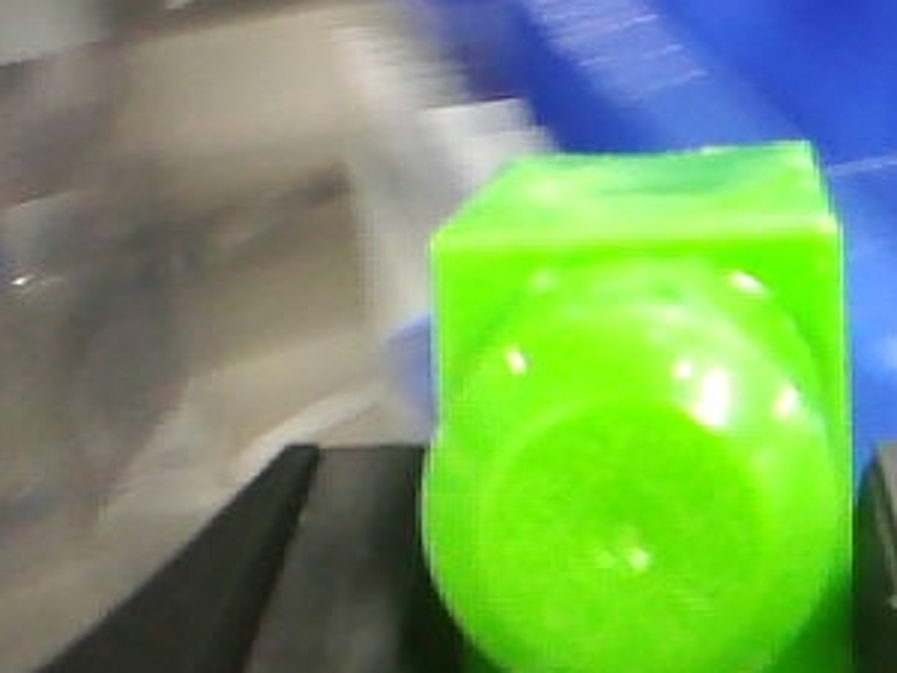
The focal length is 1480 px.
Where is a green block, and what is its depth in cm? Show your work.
Position in the image: (638, 492)
Opposite edges: (426, 534), (851, 522)
Size in the image = sqrt((851 - 426)^2 + (534 - 522)^2) = 425 px
Actual size: about 2.8 cm
Distance from the camera = focal length * actual size / size in the image = 1480 * 2.8 / 425 = 9.8 cm
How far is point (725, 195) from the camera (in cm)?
10.7
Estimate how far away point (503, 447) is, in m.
0.089
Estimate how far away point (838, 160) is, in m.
0.731
